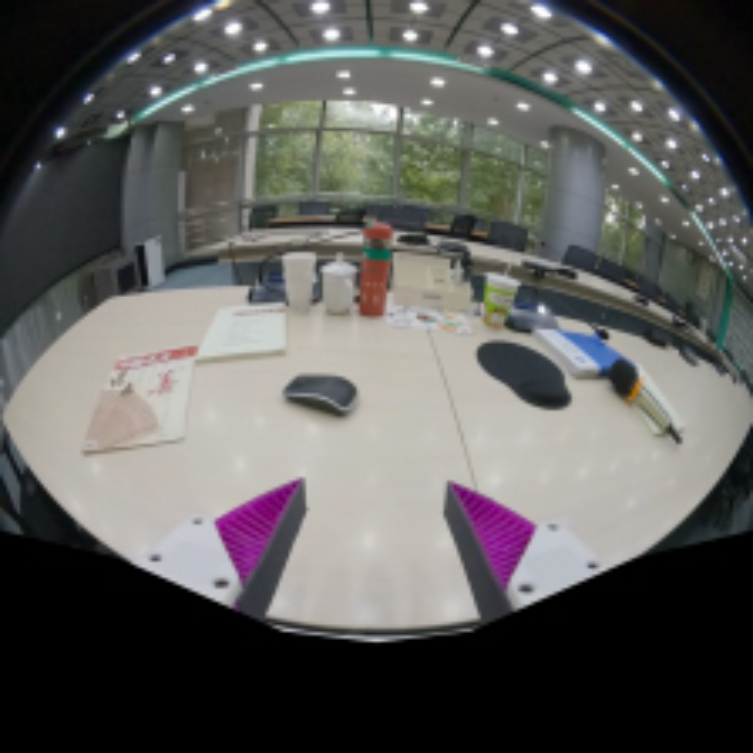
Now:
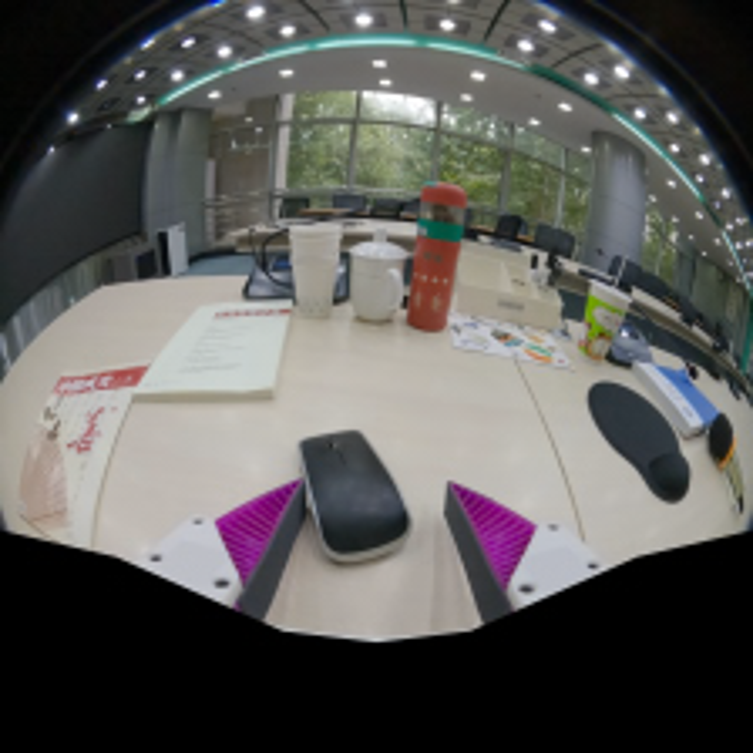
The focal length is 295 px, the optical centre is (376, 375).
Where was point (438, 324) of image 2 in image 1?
[378, 312]
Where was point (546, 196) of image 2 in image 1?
[509, 190]
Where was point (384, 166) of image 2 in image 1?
[348, 167]
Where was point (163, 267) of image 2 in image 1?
[141, 279]
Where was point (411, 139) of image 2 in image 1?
[374, 141]
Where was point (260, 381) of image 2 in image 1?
[277, 345]
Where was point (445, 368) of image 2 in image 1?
[380, 336]
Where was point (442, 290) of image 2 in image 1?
[379, 291]
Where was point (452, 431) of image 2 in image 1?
[380, 364]
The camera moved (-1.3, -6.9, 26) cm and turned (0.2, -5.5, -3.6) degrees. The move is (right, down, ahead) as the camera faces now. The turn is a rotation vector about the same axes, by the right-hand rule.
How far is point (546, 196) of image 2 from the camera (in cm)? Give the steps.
Match in image 1: (509, 190)
Lens distortion: too large to triangulate
Depth by eye ~ 407.7 cm
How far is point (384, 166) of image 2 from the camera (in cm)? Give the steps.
Match in image 1: (348, 167)
Lens distortion: too large to triangulate
Depth by eye ~ 405.9 cm
